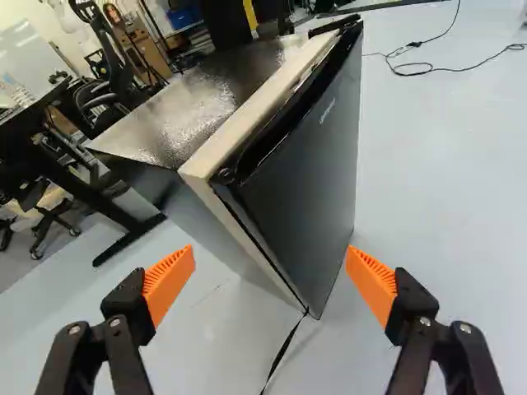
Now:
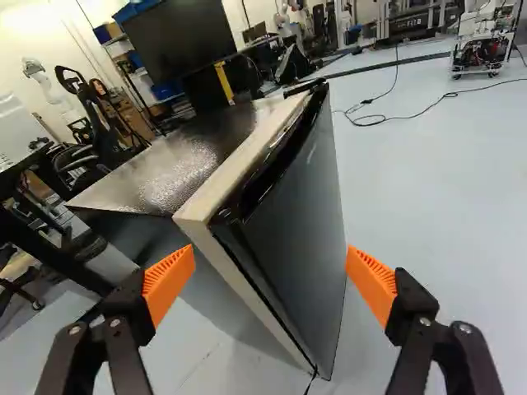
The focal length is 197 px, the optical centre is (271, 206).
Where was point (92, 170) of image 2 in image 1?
[112, 109]
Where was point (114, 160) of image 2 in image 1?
[131, 100]
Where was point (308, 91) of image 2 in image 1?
[337, 31]
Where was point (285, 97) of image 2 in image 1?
[309, 37]
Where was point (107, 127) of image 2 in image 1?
[123, 62]
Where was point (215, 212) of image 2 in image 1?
[215, 171]
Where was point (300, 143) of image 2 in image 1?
[316, 98]
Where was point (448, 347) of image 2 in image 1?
on the gripper
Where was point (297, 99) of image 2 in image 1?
[323, 40]
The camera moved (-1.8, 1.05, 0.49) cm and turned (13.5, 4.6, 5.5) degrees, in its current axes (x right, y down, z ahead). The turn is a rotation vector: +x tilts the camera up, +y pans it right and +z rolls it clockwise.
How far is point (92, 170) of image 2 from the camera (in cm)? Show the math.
In image 1: (112, 109)
Lens distortion: small
With the camera's turn undone = (112, 109) rotated by (-13.5, -4.6, -5.5) degrees = (91, 173)
Shift in y = 173 - 170 = 3 px, too small to triangulate
Estimated depth: about 142.9 cm
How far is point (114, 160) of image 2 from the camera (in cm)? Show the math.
In image 1: (131, 100)
Lens distortion: small
With the camera's turn undone = (131, 100) rotated by (-13.5, -4.6, -5.5) degrees = (112, 163)
Shift in y = 163 - 160 = 3 px, too small to triangulate
Estimated depth: about 145.3 cm
